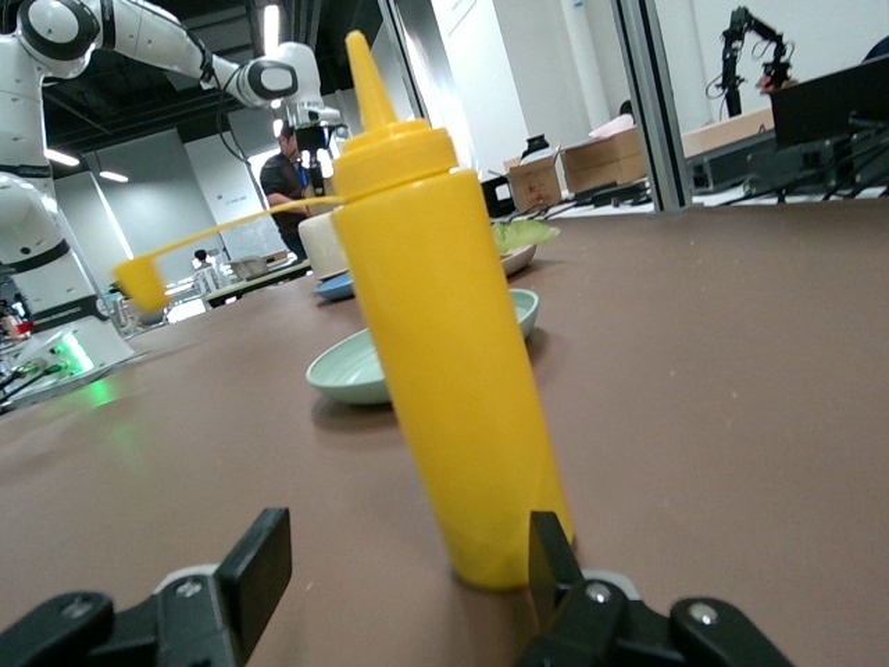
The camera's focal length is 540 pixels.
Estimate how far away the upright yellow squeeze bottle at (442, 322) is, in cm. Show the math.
Physical size ~ 17.7 cm
Edges: (354, 32), (523, 585)
Size in pixels = sqrt((523 - 354)**2 + (585 - 32)**2) = 578 px
Distance = focal length * physical size / size in pixels = 540 * 17.7 / 578 = 16.5 cm
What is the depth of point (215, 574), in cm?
11.8
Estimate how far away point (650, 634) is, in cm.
10.4
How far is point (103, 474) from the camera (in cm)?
43.7
